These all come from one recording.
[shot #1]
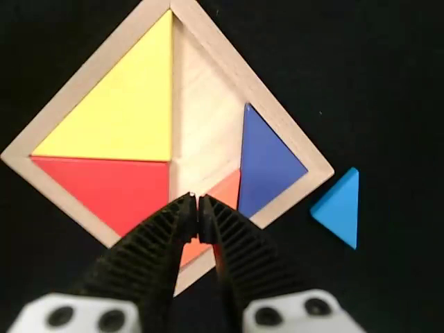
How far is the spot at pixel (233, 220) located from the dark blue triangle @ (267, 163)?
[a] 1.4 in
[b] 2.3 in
b
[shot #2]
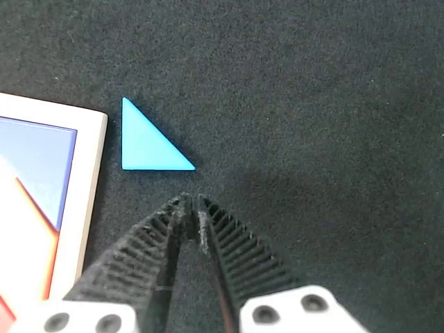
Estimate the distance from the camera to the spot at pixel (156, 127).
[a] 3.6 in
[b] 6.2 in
b
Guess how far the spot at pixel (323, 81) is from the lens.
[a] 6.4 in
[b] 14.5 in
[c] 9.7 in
a
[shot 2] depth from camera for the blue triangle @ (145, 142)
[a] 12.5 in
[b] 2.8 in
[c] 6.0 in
c
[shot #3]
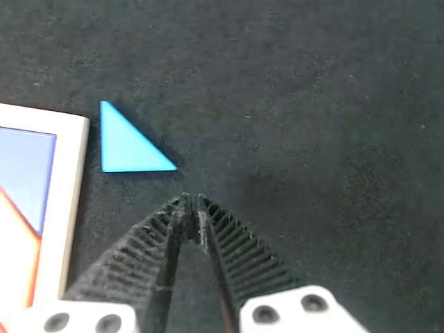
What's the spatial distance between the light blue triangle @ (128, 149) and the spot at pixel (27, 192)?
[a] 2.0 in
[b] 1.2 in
a
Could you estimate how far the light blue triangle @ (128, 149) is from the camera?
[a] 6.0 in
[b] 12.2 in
a
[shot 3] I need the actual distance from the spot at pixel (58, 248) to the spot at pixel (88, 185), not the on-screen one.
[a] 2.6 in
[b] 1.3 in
b
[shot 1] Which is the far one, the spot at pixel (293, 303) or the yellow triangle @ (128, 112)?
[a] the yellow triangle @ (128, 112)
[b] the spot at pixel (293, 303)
a
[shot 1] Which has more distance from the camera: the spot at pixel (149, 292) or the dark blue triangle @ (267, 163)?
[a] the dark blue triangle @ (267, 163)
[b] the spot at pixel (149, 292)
a
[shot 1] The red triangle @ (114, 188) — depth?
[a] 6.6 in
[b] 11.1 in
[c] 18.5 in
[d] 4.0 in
a
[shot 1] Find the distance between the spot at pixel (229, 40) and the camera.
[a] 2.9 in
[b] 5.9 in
b
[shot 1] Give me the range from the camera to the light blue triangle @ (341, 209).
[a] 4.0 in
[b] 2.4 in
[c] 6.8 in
c
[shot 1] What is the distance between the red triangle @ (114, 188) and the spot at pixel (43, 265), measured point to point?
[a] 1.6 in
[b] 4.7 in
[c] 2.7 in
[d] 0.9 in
c
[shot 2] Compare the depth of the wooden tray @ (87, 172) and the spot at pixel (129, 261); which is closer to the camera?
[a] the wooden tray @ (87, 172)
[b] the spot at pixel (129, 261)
b
